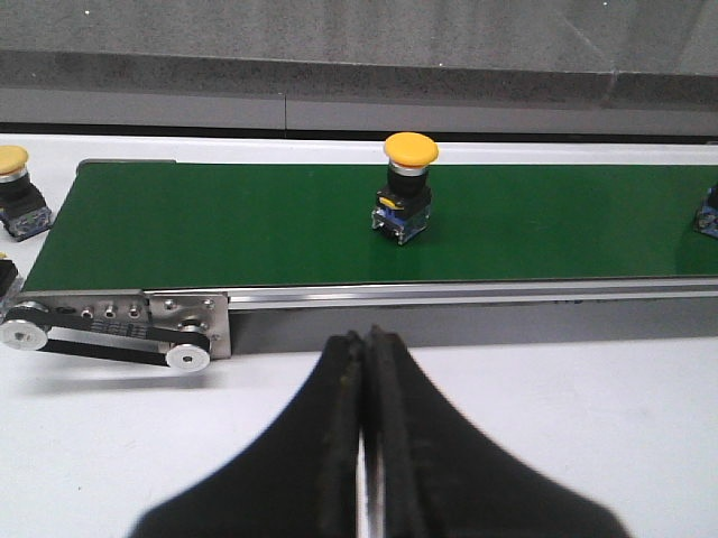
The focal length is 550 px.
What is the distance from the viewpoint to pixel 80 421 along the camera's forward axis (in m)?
0.36

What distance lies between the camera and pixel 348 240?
411 mm

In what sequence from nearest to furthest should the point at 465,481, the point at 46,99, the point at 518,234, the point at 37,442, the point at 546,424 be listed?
1. the point at 465,481
2. the point at 37,442
3. the point at 546,424
4. the point at 518,234
5. the point at 46,99

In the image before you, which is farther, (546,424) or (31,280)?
(546,424)

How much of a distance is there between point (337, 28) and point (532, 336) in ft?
1.42

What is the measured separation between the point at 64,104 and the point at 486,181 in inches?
17.92

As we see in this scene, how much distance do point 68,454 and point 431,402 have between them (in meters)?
0.34

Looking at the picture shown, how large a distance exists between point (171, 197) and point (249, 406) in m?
0.17

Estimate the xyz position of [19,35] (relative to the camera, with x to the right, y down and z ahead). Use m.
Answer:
(-0.352, -0.216, 0.573)

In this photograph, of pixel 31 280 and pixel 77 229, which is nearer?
pixel 31 280

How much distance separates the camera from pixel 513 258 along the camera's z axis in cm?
40.8

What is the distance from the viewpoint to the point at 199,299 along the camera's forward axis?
364mm

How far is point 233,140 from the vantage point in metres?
0.63

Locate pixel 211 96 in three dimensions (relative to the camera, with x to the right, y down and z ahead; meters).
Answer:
(-0.163, -0.161, 0.606)

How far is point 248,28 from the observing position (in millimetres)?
639

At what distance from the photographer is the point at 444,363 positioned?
16.47 inches

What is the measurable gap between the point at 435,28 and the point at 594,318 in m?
0.41

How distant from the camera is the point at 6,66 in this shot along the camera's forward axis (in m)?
0.56

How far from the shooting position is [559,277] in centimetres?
39.6

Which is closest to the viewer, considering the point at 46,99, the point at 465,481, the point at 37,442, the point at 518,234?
the point at 465,481

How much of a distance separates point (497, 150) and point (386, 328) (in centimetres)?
31.8

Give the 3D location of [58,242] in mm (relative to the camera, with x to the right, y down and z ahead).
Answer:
(-209, -1, 386)
